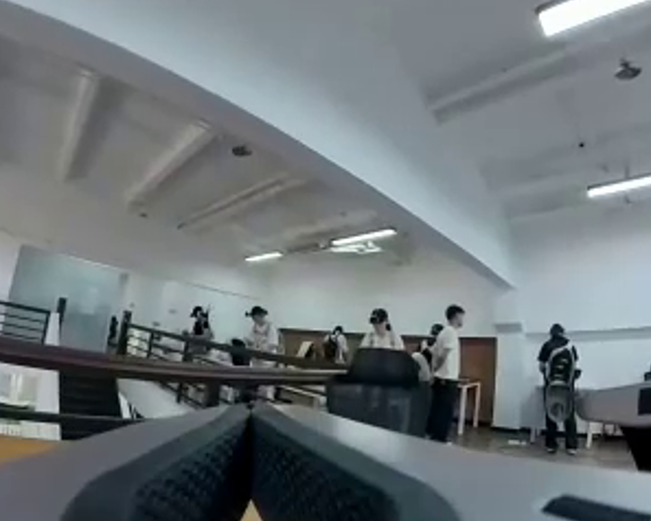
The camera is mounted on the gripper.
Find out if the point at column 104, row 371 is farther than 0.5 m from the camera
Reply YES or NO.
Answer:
YES
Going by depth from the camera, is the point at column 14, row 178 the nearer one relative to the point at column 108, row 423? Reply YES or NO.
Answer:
NO
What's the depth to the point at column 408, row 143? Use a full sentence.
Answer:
The point at column 408, row 143 lies at roughly 2.8 m from the camera.
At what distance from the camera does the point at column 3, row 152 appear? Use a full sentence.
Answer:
From where the picture was taken, the point at column 3, row 152 is about 3.8 m away.
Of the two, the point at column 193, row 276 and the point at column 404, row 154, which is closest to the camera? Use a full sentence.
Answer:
Checking the point at column 193, row 276 against the point at column 404, row 154, the one with less depth is the point at column 404, row 154.
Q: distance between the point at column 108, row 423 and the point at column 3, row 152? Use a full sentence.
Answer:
A string stretched from the point at column 108, row 423 to the point at column 3, row 152 would measure 6.1 m.
